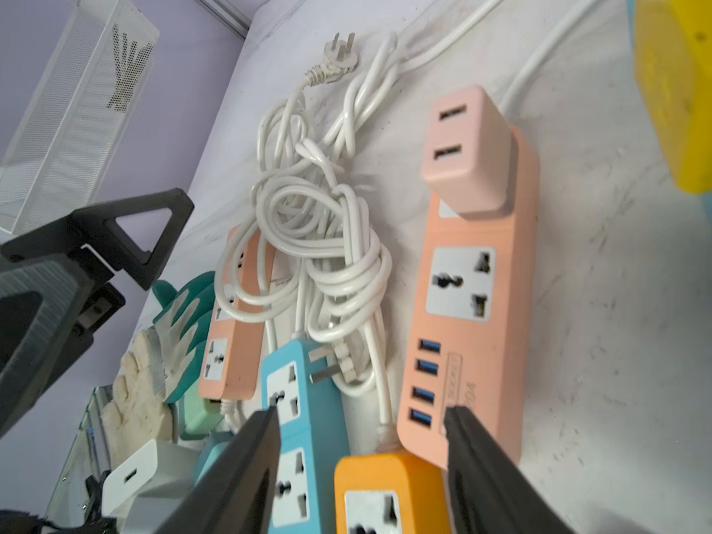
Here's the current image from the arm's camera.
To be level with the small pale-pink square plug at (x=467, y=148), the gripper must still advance 7.0 centimeters.
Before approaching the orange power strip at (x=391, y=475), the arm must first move 1.6 centimeters to the right and 7.9 centimeters down.
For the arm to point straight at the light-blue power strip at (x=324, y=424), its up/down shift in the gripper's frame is 10.3 centimeters down.
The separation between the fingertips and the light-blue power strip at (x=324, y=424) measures 12.9 centimeters.
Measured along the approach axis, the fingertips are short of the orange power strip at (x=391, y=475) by 3.3 centimeters.
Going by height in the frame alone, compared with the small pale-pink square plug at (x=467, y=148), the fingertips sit lower.
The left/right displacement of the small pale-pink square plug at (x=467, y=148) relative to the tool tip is 4.3 centimeters to the right.
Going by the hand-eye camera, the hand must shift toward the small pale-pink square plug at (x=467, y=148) up.
